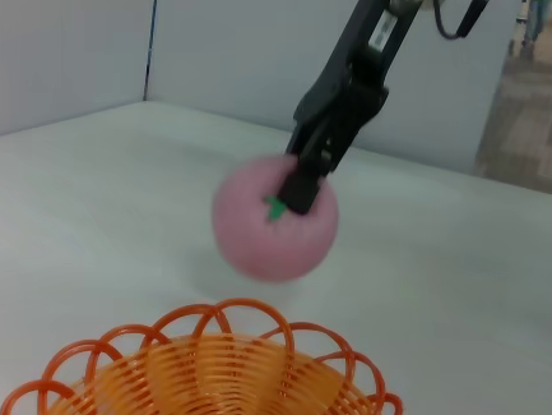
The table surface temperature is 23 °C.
Operator: What's the range from the camera to the point at (240, 155)? Write numbers in words.
Robot: Seventy-four centimetres.
Operator: Tell me the distance from the camera to the peach at (268, 230). Write numbers in words.
Robot: Forty-one centimetres.
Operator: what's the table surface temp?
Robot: The table surface is at 23 °C.
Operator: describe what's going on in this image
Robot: A black robot gripper holds a pink round fruit-like object with a green leafy top above a white table, with an orange woven basket in the foreground.
Operator: Which is further into the scene, the point at (435, 217) or the point at (551, 345)?
Robot: The point at (435, 217).
Operator: how far the peach at (268, 230) from the point at (261, 247)
Write numbers in words.
Robot: One centimetre.
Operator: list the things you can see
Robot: A black gripper arm, a pink round fruit-like object, an orange woven basket, a white table and pale panels behind it.
